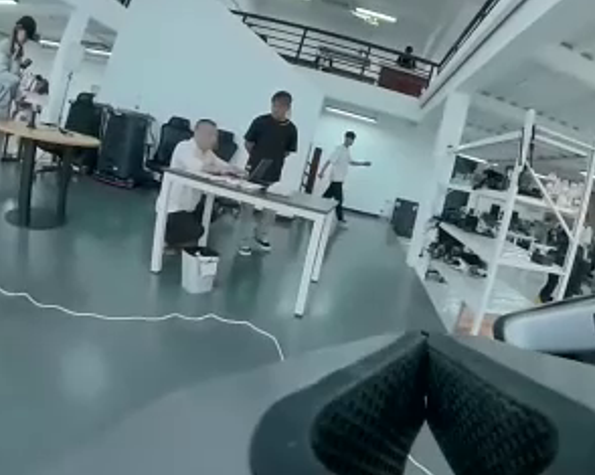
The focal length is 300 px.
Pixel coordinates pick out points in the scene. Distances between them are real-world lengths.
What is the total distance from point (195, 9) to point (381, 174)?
14.772ft

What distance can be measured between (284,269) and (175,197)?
1148 mm

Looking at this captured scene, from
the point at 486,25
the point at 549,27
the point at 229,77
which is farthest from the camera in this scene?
the point at 229,77

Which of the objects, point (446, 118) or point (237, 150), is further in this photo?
point (237, 150)

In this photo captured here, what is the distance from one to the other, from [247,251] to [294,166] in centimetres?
181.9

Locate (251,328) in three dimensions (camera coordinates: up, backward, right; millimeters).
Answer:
(-555, -1983, -290)

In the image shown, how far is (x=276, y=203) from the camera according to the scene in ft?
6.869

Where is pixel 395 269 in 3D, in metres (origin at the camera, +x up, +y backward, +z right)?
(-0.425, -3.671, 1.172)

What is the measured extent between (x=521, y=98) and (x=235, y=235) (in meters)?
4.175

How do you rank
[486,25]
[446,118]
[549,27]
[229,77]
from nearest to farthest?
[549,27] → [486,25] → [446,118] → [229,77]

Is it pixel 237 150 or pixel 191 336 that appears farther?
pixel 237 150

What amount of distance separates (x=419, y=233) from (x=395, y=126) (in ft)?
9.186

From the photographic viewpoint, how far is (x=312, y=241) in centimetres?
210.0

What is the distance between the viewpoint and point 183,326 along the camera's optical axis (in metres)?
1.871

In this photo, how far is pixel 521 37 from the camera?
149.6cm

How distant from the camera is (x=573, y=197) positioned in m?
1.474

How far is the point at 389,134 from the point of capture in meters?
5.660

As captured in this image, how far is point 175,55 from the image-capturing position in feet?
15.129

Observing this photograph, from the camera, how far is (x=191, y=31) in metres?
4.517

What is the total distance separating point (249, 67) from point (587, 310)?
5.175 meters

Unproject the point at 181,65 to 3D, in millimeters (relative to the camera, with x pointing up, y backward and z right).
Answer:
(2579, -4620, -2005)

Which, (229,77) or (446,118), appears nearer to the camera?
(446,118)

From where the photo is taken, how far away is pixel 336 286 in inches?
113.14
